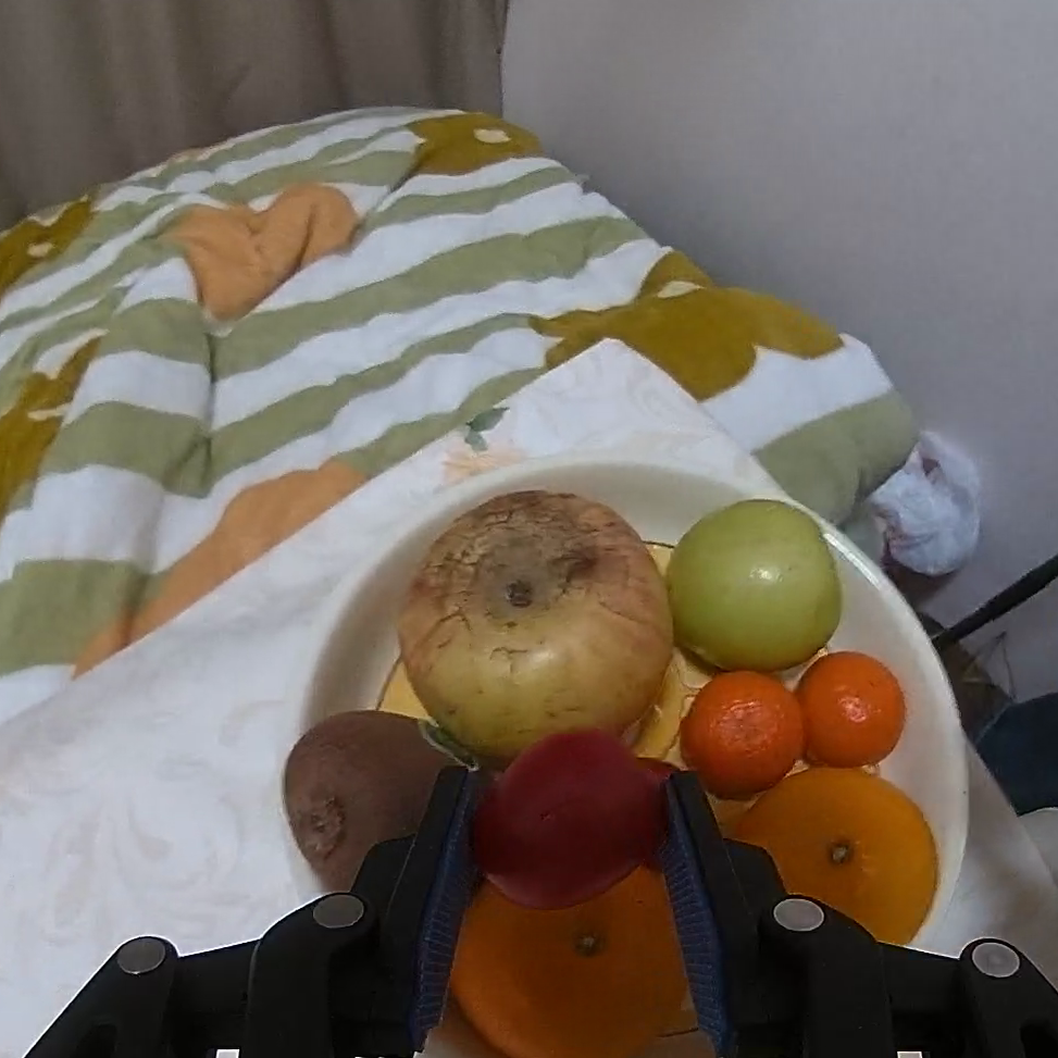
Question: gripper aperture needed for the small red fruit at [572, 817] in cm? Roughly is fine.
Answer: Maybe 3 cm.

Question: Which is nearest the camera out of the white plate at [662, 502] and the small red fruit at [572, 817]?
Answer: the small red fruit

